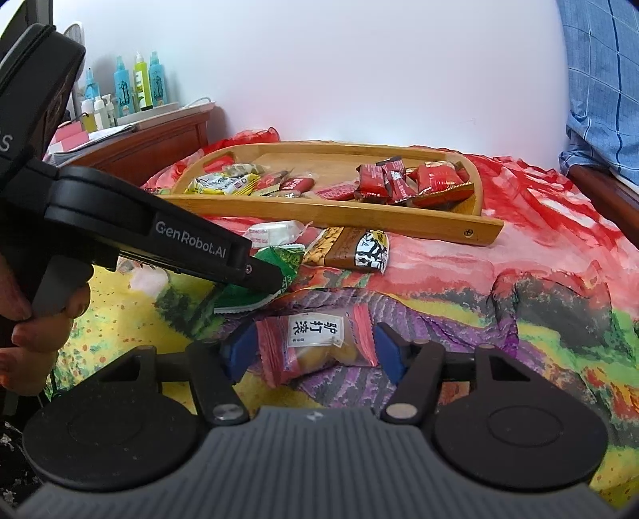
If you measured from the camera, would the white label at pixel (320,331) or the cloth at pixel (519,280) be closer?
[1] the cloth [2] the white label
2
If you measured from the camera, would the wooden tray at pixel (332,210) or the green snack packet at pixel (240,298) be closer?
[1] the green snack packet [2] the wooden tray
1
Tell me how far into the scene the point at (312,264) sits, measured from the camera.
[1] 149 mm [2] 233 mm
2
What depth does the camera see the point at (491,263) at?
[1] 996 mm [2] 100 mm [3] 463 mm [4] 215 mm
4
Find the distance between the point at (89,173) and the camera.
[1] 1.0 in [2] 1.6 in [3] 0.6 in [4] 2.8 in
4
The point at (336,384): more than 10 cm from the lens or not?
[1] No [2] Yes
2
